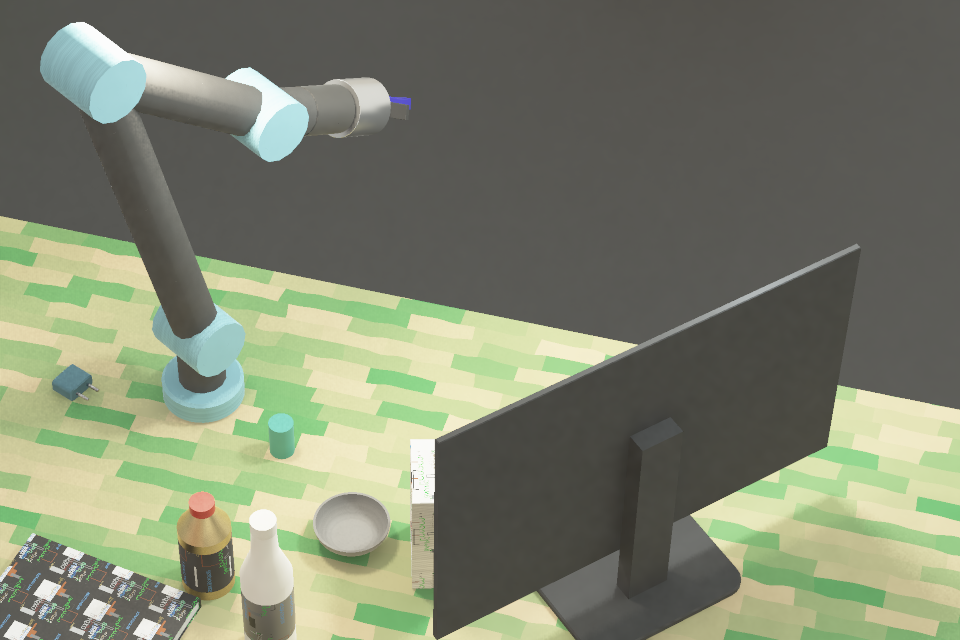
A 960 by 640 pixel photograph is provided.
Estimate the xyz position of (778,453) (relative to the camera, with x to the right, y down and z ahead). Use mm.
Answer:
(355, 159, 3212)

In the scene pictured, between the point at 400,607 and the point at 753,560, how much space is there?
42.9cm

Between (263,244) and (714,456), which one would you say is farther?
(263,244)

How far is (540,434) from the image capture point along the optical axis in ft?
9.524

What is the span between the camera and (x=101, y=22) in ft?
15.972

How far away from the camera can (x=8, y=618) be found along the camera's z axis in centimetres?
314.0

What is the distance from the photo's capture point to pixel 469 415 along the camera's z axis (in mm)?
3390

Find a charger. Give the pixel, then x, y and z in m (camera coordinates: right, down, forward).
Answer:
[73, 383], at (-0.510, 0.080, 3.389)

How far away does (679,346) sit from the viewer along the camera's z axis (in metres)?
2.942

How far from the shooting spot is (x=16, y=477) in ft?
10.854

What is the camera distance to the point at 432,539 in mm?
3135

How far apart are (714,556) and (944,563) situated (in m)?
0.278

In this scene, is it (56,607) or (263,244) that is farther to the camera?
(263,244)

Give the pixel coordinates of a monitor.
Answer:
(638, 464)

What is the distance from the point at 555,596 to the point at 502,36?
187.4 centimetres

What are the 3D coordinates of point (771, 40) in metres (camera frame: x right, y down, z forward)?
(0.526, -0.504, 4.867)

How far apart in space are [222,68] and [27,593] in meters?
1.798

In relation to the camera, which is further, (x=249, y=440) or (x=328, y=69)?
(x=328, y=69)

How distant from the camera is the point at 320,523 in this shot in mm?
3247
